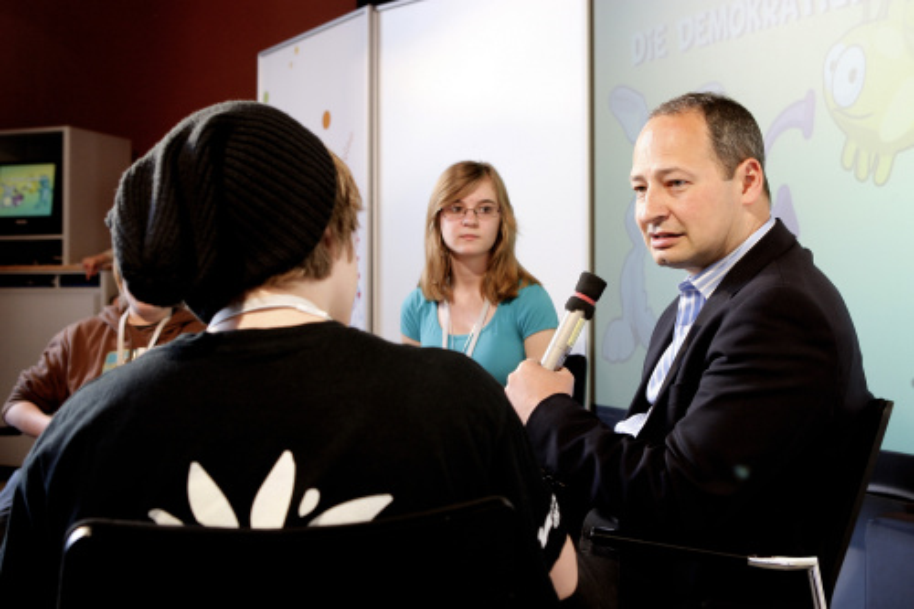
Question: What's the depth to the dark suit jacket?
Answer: About 160 centimetres

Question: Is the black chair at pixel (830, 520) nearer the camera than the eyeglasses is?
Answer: Yep

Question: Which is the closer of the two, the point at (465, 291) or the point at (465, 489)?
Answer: The point at (465, 489)

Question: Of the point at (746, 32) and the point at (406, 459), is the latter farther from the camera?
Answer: Nope

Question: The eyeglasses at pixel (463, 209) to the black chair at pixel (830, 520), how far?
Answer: About 154 centimetres

